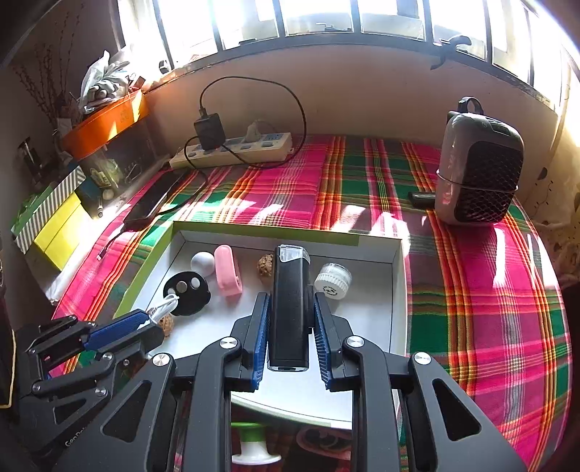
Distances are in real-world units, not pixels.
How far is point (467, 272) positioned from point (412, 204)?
112 millimetres

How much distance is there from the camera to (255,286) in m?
0.203

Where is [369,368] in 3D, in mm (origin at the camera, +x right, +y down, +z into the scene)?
(27, 42, 63)

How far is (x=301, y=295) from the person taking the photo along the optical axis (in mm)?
107

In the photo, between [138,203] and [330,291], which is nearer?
[330,291]

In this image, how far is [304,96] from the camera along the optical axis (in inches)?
14.54

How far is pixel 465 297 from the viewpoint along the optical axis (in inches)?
6.17

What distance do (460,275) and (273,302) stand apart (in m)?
0.192

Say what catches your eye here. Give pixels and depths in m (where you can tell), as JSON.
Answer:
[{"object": "power strip", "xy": [236, 149], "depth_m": 0.371}, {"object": "green-and-white spool", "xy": [254, 447]}, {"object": "small fan heater", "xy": [479, 178]}]

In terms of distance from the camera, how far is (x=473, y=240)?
19.6 centimetres

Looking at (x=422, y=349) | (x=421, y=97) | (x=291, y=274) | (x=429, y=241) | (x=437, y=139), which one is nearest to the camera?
(x=291, y=274)

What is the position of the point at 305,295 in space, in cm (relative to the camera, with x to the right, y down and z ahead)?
(0.8, 2.6, 10.8)

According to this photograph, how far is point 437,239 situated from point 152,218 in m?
0.395

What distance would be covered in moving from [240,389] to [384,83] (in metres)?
0.461

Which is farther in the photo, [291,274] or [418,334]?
[418,334]

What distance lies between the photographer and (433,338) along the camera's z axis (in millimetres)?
143

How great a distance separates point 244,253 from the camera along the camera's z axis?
0.229 meters

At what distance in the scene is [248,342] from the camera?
8.0 cm
